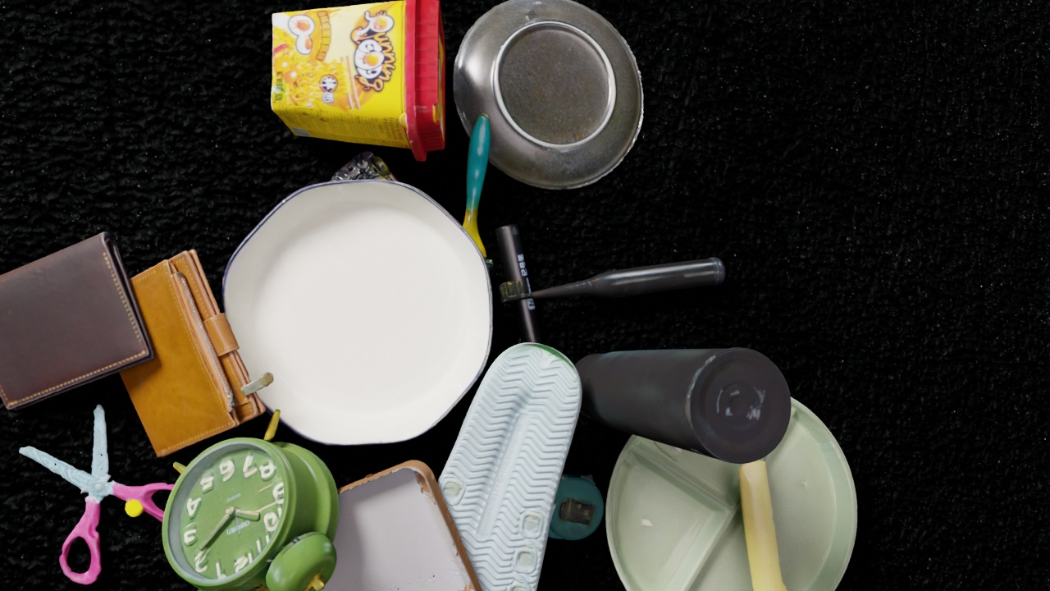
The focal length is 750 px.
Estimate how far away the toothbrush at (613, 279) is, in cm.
66.0
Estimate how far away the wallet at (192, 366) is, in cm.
55.1
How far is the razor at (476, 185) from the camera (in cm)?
64.1
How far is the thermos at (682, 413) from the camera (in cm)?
55.8
